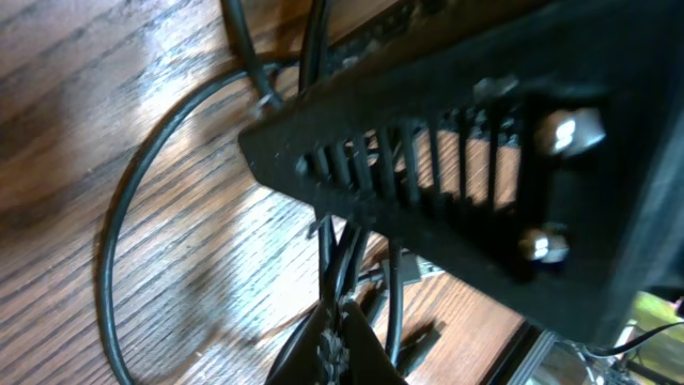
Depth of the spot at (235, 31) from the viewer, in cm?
~9.6 cm.

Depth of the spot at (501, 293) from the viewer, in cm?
~6.5 cm.

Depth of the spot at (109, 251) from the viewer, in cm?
~9.4 cm.

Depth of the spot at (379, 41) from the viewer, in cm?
~9.7 cm.

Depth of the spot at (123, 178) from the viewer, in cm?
~9.2 cm.

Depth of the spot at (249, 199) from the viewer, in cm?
~11.7 cm.

